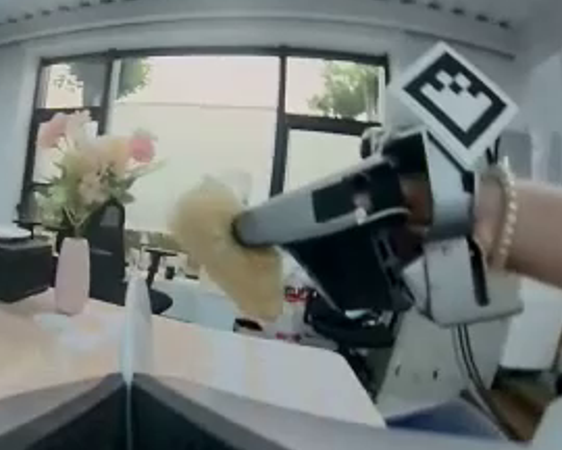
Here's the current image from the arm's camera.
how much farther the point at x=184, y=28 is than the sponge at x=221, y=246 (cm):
210
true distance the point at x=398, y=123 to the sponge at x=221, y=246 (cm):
13
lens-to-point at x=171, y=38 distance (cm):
240
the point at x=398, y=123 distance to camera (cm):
20
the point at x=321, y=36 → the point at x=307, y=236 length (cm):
278
